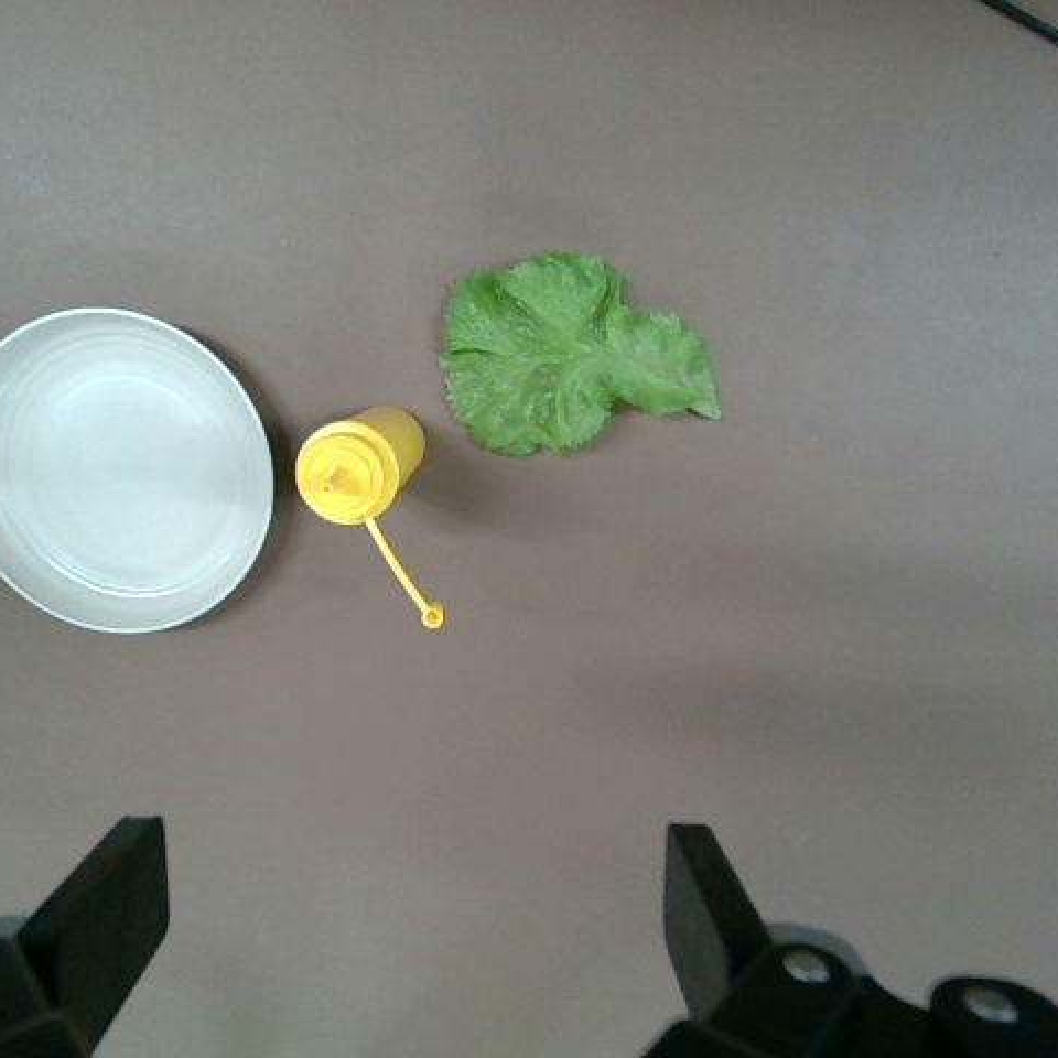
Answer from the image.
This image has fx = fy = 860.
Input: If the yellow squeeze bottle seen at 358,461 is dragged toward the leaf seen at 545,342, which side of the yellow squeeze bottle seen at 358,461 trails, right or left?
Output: left
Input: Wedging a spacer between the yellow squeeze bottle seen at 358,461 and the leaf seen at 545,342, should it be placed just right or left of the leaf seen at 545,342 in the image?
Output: left
